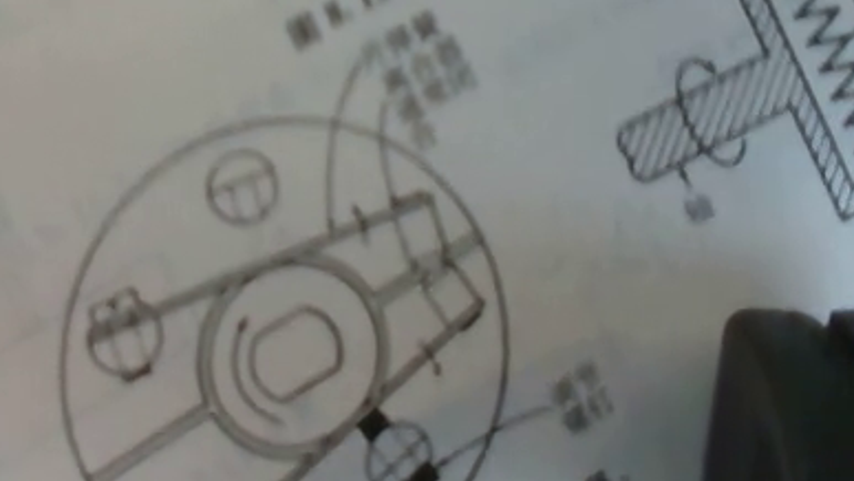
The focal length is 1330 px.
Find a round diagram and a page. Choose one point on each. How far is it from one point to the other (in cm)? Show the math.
Round diagram: at (283, 365), depth ≈ 11.6 cm
Page: at (239, 27), depth ≈ 11.6 cm
Difference across the image ≈ 3.0 cm
Depth difference = 11.6 - 11.6 = 0.0 cm
Straight-line distance = sqrt(difference across the image^2 + depth difference^2) = sqrt(3.0^2 + 0.0^2) = 3.0 cm
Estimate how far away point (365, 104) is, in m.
0.119
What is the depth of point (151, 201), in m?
0.113
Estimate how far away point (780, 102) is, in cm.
13.0
